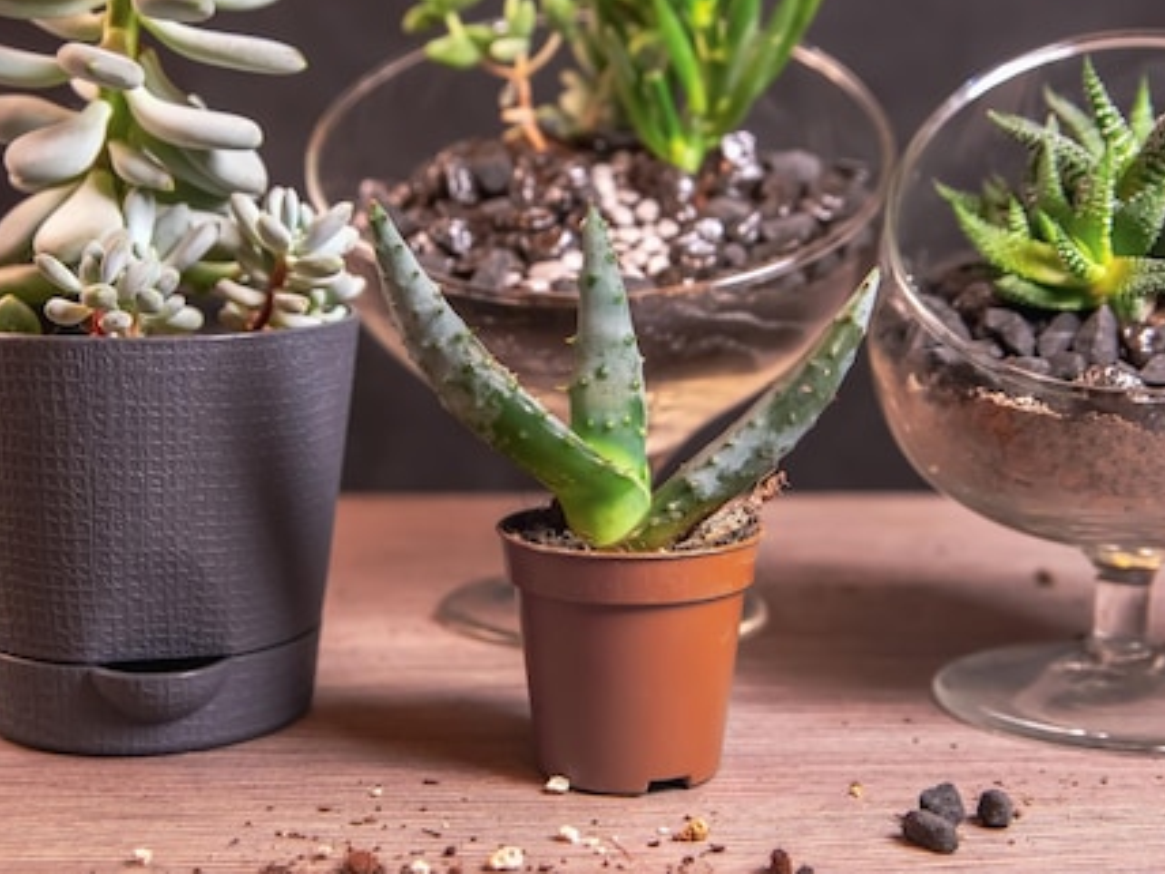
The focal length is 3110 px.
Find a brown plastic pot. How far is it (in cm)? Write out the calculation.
Position in the image: (627, 657)
Opposite edges: (548, 513), (657, 785)
Size in pixels = √((657 - 548)² + (785 - 513)²) = 293 px
Actual size ≈ 6.2 cm
Distance from the camera = focal length · actual size / size in pixels = 3110 · 6.2 / 293 = 65.8 cm
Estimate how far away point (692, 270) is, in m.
0.769
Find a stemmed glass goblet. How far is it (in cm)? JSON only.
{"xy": [1136, 428], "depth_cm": 68.5}
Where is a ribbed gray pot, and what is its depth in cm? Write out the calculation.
Position in the image: (140, 526)
Opposite edges: (129, 341), (156, 750)
Size in pixels = √((156 - 129)² + (750 - 341)²) = 410 px
Actual size ≈ 8.9 cm
Distance from the camera = focal length · actual size / size in pixels = 3110 · 8.9 / 410 = 67.5 cm
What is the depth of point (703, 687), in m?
0.660
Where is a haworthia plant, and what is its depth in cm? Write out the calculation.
Position in the image: (608, 401)
Opposite edges: (401, 336), (788, 450)
Size in pixels = √((788 - 401)² + (450 - 336)²) = 403 px
Actual size ≈ 8.4 cm
Distance from the camera = focal length · actual size / size in pixels = 3110 · 8.4 / 403 = 64.8 cm
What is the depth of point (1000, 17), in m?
1.005
